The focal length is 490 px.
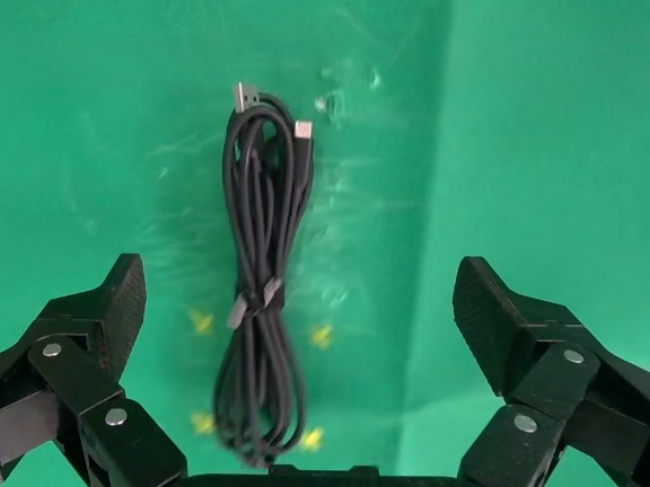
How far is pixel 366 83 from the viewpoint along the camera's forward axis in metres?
0.23

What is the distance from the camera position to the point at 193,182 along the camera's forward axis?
0.24m

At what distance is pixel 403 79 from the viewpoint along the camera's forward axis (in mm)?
234

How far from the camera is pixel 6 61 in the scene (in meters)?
0.22

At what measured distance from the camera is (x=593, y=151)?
248 millimetres

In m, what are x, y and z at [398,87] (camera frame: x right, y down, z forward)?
(0.034, -0.073, 0.235)

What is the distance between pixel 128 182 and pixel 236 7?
0.10 metres

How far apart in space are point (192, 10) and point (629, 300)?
0.851 feet

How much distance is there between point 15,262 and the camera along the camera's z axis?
24.6cm

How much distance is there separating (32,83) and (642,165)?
29.9 cm

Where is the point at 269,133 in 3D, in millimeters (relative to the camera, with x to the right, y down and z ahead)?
(-27, -53, 234)

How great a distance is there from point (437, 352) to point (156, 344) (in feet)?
0.49

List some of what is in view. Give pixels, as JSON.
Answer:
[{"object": "cable", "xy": [263, 279]}]

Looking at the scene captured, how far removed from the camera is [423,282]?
0.841 feet

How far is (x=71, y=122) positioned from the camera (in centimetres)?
23.1
